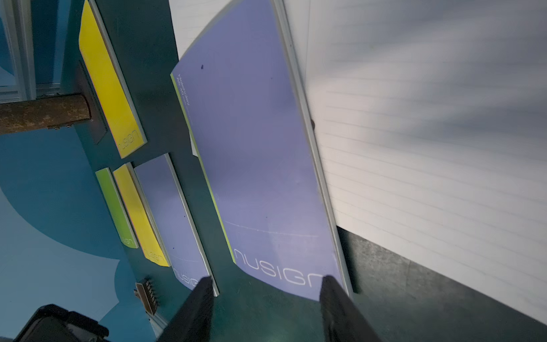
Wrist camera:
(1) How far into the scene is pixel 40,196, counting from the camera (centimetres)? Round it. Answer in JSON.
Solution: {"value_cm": 62}
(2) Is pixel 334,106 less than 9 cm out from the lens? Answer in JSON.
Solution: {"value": false}
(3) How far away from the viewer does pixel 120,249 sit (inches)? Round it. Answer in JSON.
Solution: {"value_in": 29}
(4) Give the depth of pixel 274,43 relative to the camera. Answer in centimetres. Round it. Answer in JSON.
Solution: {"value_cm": 15}
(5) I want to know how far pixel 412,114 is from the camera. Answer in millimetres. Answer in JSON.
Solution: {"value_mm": 115}
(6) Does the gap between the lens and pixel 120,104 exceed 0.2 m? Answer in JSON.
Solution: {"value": true}
